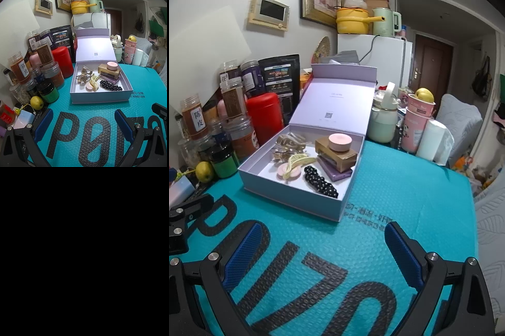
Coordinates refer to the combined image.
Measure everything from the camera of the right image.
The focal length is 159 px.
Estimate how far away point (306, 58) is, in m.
0.744
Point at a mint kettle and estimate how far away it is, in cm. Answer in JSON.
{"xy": [384, 121], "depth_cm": 42.6}
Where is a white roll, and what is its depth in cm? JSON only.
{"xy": [431, 142], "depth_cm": 37.2}
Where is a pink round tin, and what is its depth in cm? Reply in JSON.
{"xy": [340, 142], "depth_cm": 32.1}
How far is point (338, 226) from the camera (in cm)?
26.5
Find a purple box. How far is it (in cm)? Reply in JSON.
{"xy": [334, 172], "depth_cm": 34.2}
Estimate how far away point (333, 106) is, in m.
0.429
